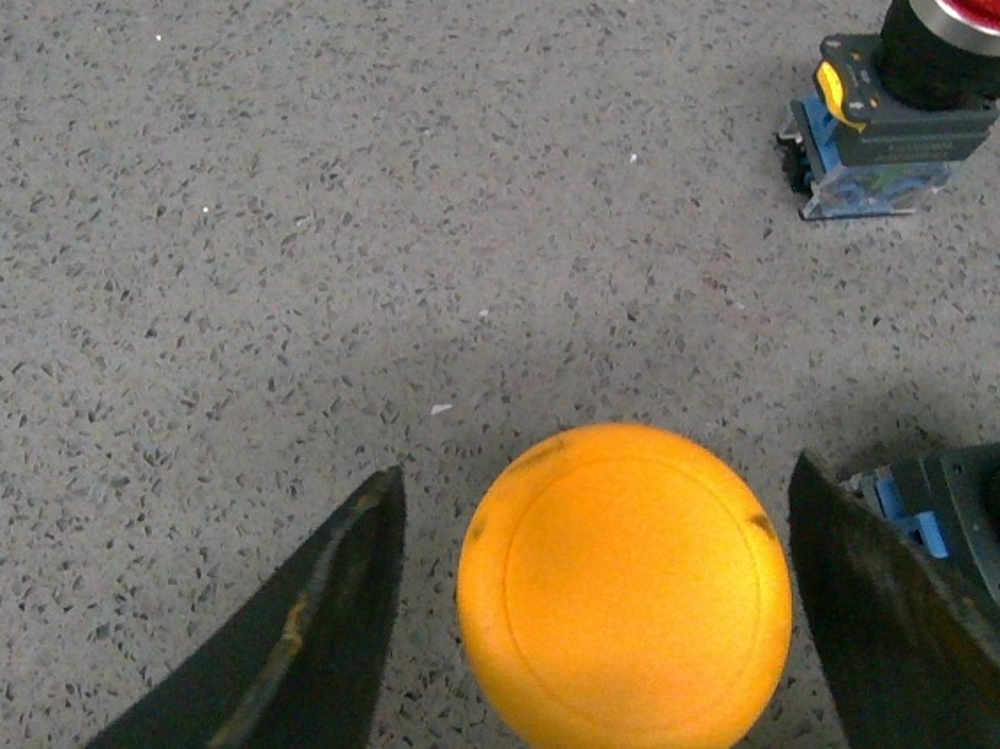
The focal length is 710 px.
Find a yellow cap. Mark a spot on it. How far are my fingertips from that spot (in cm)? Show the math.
Where the fingertips would meet: at (582, 484), depth: about 10.2 cm
Yellow cap: at (624, 590), depth: about 7.6 cm
Ahead = object depth - fingertip depth = 7.6 - 10.2 = -2.6 cm
Right of the fingertips: about 0.2 cm
Down from the fingertips: about 0.6 cm
Total distance = sqrt(ahead^2 + right^2 + down^2) = sqrt((-2.6)^2 + 0.2^2 + 0.6^2) = 2.7 cm
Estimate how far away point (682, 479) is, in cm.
8.2
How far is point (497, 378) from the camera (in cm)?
16.5
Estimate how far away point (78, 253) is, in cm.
17.3
